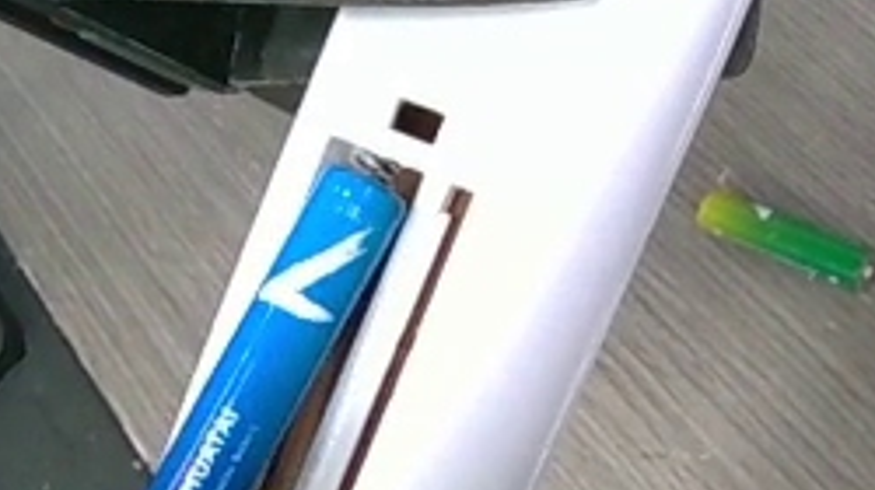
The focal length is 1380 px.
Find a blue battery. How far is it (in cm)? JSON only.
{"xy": [292, 323], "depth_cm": 14.5}
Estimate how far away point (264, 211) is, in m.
0.154
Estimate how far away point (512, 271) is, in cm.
13.8
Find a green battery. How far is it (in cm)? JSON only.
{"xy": [736, 218], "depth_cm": 32.1}
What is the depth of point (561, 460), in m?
0.341
